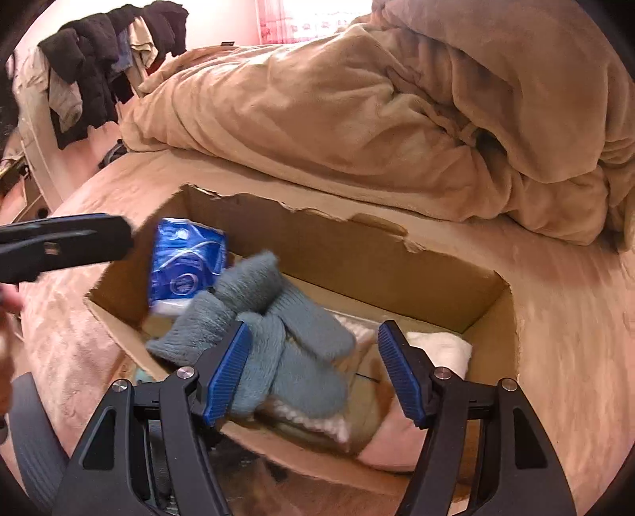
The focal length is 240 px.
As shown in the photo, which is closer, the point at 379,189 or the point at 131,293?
the point at 131,293

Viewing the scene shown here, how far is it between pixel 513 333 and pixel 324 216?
0.427ft

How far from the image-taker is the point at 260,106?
0.874 feet

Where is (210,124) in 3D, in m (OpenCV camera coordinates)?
(-0.171, -0.223, 0.333)

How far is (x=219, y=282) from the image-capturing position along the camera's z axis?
0.14 metres

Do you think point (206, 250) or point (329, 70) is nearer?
point (206, 250)

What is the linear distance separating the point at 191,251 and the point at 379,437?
0.17 meters

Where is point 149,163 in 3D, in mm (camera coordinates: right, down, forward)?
(-372, -218, 430)

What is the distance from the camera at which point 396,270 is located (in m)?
0.15

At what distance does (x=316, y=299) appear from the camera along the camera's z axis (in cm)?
18.5

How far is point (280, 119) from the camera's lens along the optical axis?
10.22 inches

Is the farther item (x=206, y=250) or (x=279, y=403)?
(x=206, y=250)

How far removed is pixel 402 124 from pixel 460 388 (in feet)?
0.84

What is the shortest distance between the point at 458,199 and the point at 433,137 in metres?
0.08

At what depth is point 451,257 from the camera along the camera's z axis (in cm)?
12.5

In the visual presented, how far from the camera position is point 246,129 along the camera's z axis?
296mm

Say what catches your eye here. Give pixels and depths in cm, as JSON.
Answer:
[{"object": "open cardboard box", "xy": [377, 254], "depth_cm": 14.7}, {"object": "white cloth", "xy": [439, 349], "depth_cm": 11.9}, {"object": "heaped tan duvet", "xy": [397, 111], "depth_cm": 21.7}, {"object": "blue tissue pack", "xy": [185, 266], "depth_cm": 15.9}]

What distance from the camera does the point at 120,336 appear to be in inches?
4.07
